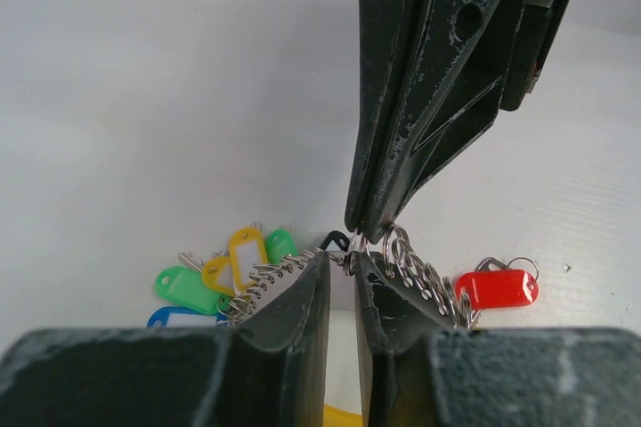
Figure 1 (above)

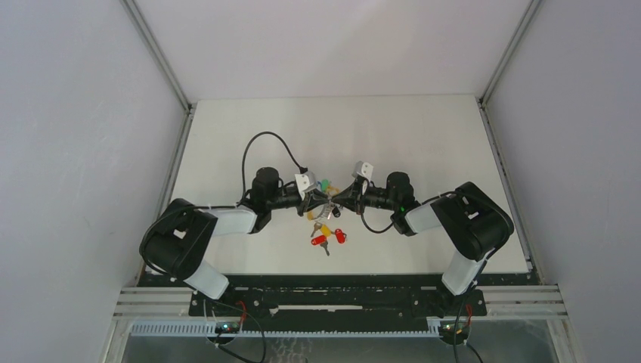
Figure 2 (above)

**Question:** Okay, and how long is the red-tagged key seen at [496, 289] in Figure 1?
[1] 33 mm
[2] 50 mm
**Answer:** [2] 50 mm

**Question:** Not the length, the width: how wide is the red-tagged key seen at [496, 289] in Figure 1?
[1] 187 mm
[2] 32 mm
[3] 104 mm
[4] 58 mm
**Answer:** [2] 32 mm

